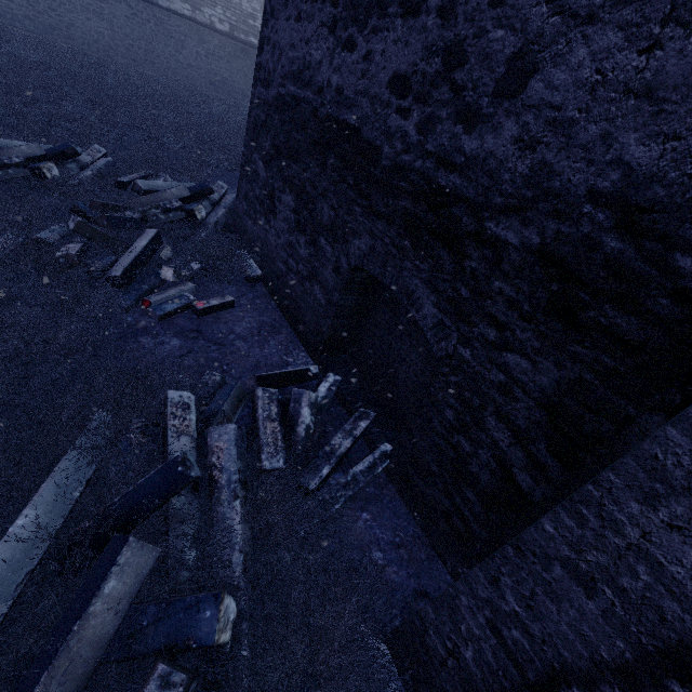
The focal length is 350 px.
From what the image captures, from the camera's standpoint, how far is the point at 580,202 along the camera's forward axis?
1749mm

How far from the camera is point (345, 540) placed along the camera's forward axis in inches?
106

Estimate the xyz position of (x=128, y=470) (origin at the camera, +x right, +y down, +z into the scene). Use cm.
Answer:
(-132, 76, 210)

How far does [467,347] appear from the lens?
7.82 feet

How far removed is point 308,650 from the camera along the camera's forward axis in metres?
1.85

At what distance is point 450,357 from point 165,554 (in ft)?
7.13

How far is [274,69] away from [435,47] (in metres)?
2.88

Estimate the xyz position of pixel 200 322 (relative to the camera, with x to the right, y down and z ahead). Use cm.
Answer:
(-172, -27, 409)

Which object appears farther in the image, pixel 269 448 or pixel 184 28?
pixel 184 28

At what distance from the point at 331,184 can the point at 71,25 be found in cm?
2207

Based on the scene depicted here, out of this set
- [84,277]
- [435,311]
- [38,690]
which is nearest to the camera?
[38,690]

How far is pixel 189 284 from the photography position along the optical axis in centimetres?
441

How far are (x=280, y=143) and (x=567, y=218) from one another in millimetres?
3697

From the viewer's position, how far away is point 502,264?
2117 millimetres

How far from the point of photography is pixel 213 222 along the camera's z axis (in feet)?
18.2

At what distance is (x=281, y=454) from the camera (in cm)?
264

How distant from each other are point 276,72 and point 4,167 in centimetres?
364

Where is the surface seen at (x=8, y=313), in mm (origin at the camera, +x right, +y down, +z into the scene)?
(-2758, -269, 2824)

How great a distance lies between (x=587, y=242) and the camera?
174 cm

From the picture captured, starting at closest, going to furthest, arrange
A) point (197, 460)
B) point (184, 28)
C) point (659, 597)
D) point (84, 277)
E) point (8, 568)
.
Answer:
point (659, 597) → point (8, 568) → point (197, 460) → point (84, 277) → point (184, 28)

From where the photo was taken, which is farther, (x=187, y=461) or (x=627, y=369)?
(x=187, y=461)

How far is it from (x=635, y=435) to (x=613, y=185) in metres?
1.19

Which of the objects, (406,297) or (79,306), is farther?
(79,306)
